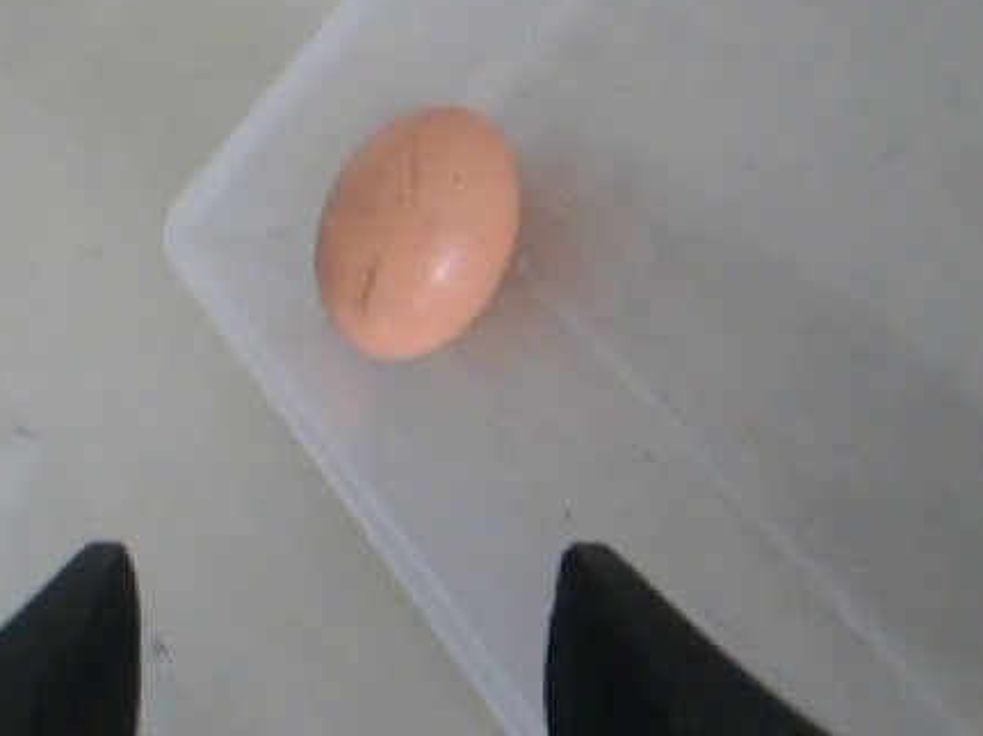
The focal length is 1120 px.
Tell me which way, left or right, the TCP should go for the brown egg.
Right
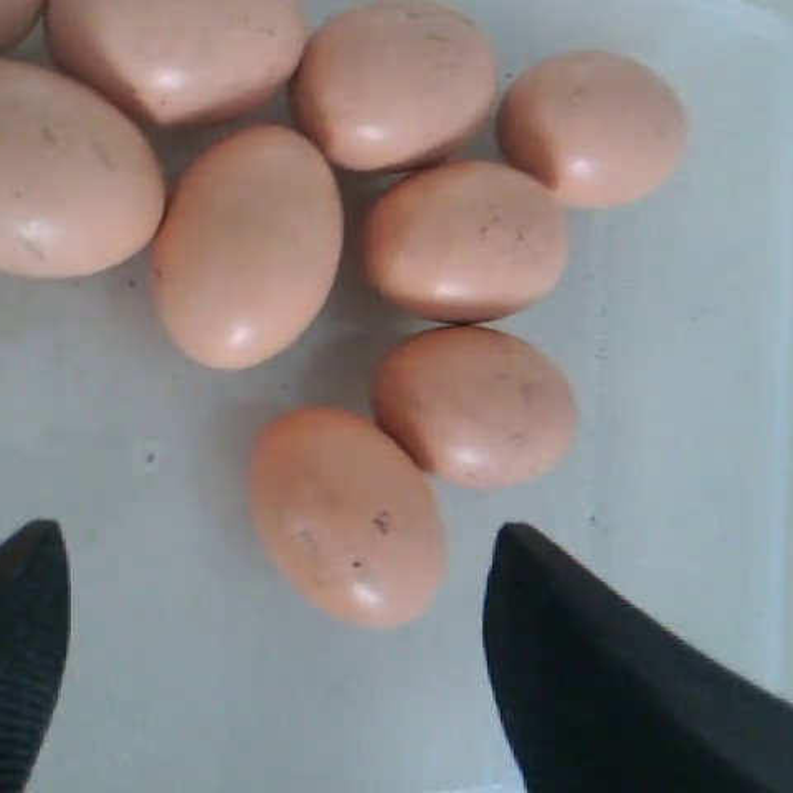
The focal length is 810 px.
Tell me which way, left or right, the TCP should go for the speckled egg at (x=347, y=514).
Right
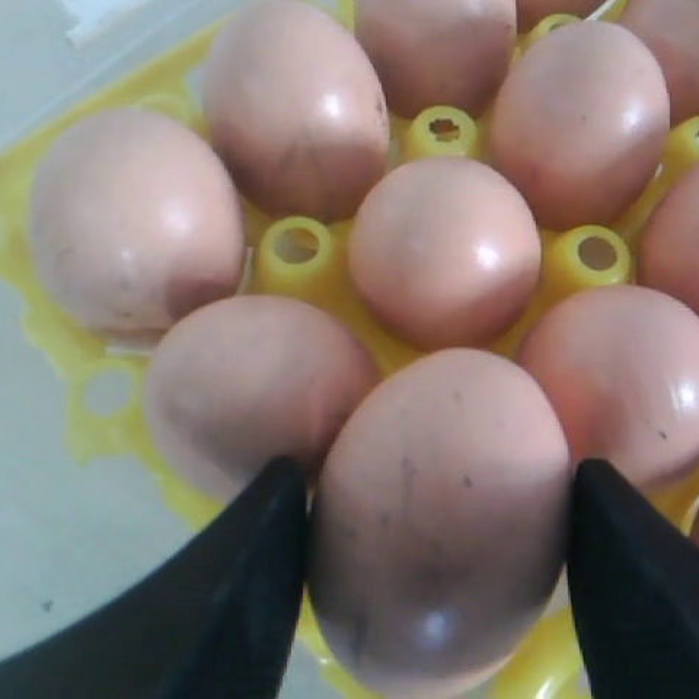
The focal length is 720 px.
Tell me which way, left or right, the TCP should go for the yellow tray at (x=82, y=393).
Left
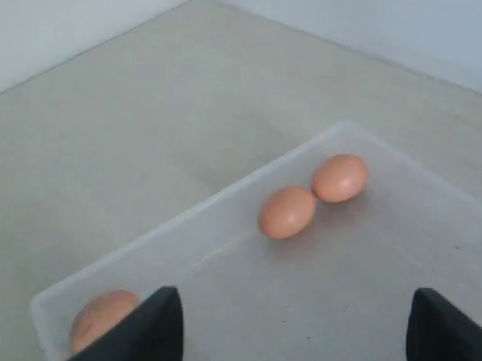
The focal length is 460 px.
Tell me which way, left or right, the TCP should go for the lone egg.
Left
